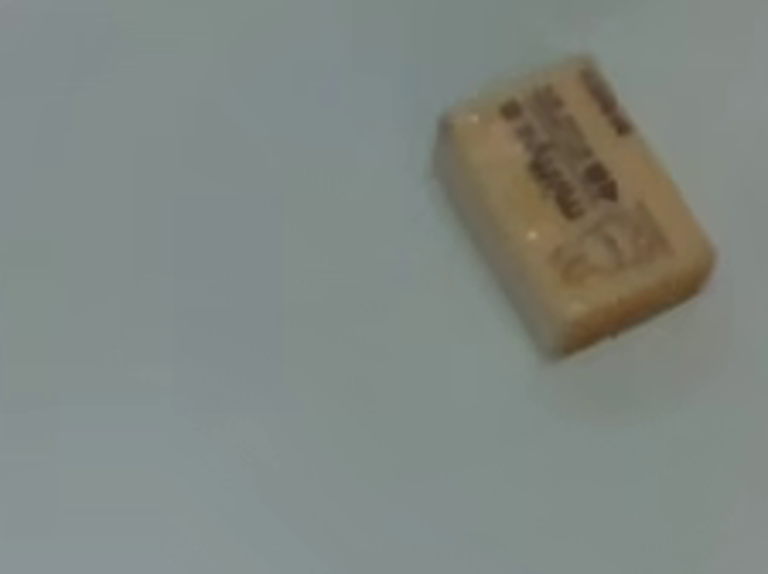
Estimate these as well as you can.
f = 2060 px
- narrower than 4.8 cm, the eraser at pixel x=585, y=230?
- Yes.
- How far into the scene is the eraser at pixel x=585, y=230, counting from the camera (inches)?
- About 9.7 in from the camera.
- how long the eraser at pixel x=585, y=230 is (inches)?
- It's 1.3 in long.
